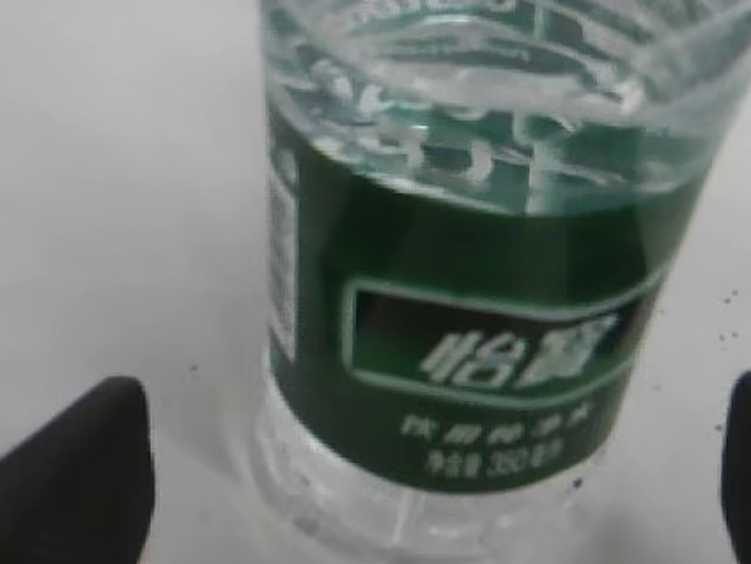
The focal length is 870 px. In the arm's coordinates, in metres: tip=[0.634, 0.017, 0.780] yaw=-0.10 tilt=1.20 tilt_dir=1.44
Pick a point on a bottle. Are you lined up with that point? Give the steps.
Bottle: pixel (452, 362)
Going straight down, the gripper lands at: (439, 439)
Offset right in the picture ≈ -0.001 m
Offset up in the picture ≈ -0.004 m
Picture right, in the arm's axes = (cos(yaw), sin(yaw)) = (cos(-0.10), sin(-0.10)) = (0.995, -0.100)
Picture up, in the arm's axes = (-sin(yaw), cos(yaw)) = (0.100, 0.995)
Move = offset right * picture right + offset up * picture up = -0.001 * (0.995, -0.100) + (-0.004) * (0.100, 0.995) = (-0.001, -0.004) m
Goal = tip + move = (0.634, 0.017) + (-0.001, -0.004) = (0.633, 0.013) m
Length of the move = sqrt((-0.001)^2 + (-0.004)^2) = 0.004 m
Lined up (within 0.02 m)? 0.004 < 0.02, so yes
